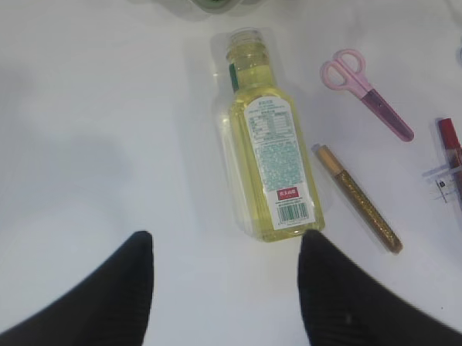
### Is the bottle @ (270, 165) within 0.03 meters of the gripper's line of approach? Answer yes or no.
no

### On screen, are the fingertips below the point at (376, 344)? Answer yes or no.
No.

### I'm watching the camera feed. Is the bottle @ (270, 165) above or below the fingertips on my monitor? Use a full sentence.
The bottle @ (270, 165) appears above the fingertips in the shot.

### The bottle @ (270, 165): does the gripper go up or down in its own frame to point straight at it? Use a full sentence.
For pointing at the bottle @ (270, 165), the required vertical shift in the tool frame is down.

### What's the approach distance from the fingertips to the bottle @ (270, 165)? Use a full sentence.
The forward offset of the bottle @ (270, 165) from the gripper's fingertips along the tool axis is 8.1 inches.

